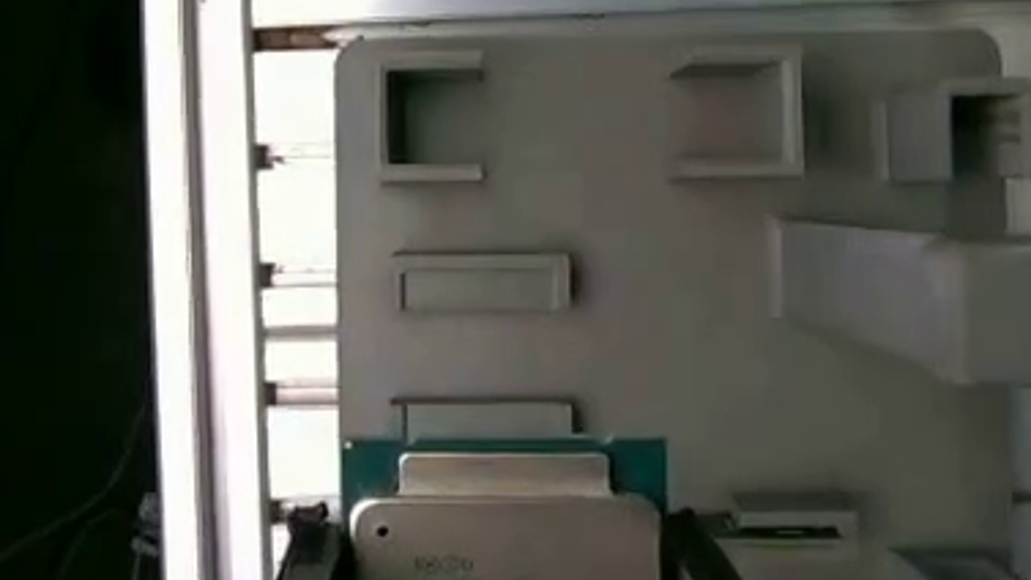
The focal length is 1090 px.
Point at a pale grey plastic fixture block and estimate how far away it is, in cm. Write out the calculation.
Pixel: (988, 313)
Opposite edges: (923, 364), (935, 236)
Size in the image = √((935 − 923)² + (364 − 236)²) = 129 px
Real size ≈ 2.7 cm
Distance from the camera = focal length × real size / size in the image = 1090 × 2.7 / 129 = 22.8 cm
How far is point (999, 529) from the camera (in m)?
0.347
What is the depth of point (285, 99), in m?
0.366
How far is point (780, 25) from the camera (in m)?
0.360
